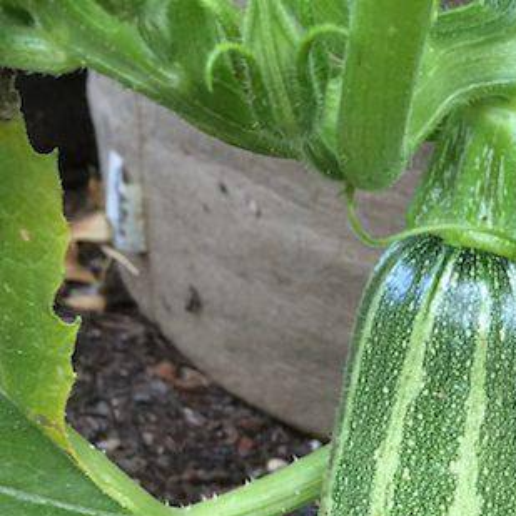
* **distance camera to the white tag:** 107.9 centimetres
* **the white tag tip-to-tip length:** 5.0 centimetres
